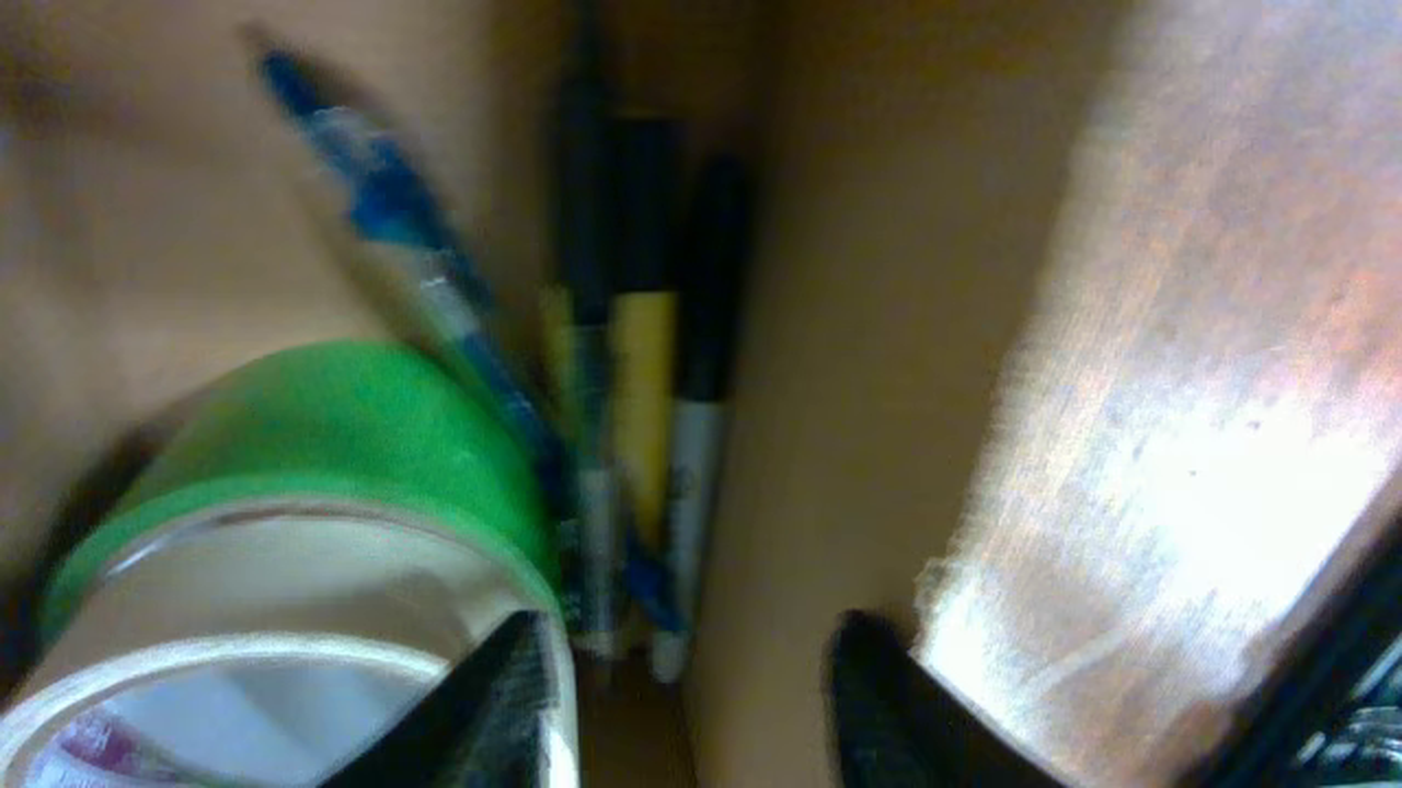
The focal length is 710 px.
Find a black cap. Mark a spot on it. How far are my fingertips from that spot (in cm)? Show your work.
Where the fingertips would meet: pixel (695, 647), depth ≈ 9.5 cm
Black cap: pixel (717, 241), depth ≈ 14.9 cm
Ahead = object depth - fingertip depth = 14.9 - 9.5 = 5.4 cm
Right of the fingertips ≈ 0.4 cm
Down from the fingertips ≈ -6.6 cm
Distance = √(ahead² + right² + down²) = √(5.4² + 0.4² + (-6.6)²) = 8.5 cm
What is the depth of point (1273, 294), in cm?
19.1
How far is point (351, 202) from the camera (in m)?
0.14
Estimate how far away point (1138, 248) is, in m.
0.18
